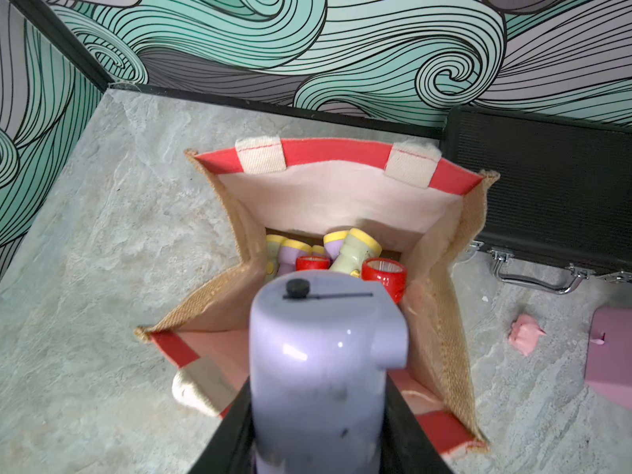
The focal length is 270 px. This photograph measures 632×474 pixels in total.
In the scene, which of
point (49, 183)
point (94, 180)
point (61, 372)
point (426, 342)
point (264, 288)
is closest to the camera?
point (264, 288)

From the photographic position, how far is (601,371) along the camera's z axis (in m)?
0.346

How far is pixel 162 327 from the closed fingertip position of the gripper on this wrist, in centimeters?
14.7

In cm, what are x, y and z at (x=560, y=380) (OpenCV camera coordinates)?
(33.5, 18.4, 36.9)

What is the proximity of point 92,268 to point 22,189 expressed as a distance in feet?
0.754

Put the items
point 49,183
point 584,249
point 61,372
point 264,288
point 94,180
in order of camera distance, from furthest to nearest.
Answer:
point 49,183 → point 94,180 → point 61,372 → point 584,249 → point 264,288

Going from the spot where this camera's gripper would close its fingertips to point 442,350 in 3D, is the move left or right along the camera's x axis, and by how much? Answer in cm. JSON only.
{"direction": "right", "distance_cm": 8.6}

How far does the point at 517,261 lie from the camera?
41.5 centimetres

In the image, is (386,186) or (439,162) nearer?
(439,162)

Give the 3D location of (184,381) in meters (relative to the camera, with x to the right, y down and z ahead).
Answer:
(-0.086, 0.088, 0.173)

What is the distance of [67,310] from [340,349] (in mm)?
550

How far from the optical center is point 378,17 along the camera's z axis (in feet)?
1.218

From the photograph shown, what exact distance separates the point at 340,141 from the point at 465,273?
0.314 meters

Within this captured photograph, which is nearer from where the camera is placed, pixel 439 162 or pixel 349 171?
pixel 439 162

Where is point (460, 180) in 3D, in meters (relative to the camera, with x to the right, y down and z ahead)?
(0.113, -0.041, 0.210)

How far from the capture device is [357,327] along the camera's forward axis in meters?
0.066

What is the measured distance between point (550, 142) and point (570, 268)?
17.7 cm

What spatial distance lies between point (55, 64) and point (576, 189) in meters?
0.921

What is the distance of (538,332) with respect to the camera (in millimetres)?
360

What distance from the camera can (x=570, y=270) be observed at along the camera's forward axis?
0.388 metres

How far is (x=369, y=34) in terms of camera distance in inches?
15.51

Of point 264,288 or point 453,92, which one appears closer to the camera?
point 264,288

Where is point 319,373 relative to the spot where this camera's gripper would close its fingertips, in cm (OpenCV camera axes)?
(0.1, -2.0, -3.2)

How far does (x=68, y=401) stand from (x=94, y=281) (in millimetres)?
163

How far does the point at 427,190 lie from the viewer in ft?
0.753

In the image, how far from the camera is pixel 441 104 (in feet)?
1.539

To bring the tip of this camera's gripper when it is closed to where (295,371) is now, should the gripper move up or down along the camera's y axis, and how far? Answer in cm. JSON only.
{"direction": "up", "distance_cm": 2.0}
